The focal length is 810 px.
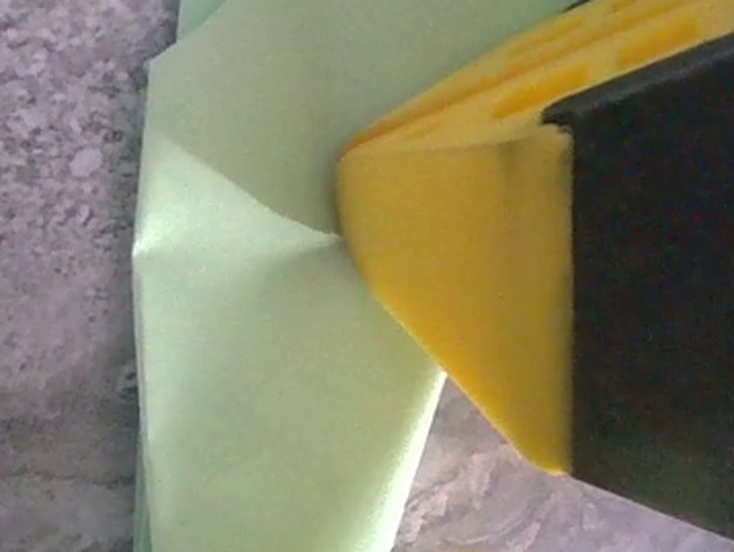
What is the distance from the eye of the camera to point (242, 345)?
96 mm

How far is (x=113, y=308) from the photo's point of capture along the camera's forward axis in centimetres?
8.8

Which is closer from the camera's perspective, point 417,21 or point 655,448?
point 655,448

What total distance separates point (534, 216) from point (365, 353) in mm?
43

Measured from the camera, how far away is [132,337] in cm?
9.0

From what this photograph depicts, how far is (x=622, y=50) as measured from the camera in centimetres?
7.5

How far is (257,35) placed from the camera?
0.092m

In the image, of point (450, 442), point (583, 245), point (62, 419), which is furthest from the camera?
point (450, 442)

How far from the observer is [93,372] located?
8.8cm

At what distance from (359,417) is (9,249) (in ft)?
0.152

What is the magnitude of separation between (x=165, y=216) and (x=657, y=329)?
0.173 feet

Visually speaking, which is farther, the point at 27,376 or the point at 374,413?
the point at 374,413

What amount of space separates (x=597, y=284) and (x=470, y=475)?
0.059 m

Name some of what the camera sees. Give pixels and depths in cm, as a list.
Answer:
- sheet [288, 425]: 10.0 cm

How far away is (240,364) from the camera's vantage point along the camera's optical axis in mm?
96

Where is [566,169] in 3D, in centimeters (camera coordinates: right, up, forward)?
(1.6, 0.8, 6.3)

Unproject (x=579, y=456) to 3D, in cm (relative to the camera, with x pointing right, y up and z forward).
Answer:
(2.0, -1.7, 7.5)

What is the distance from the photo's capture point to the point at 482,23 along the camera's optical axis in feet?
0.352
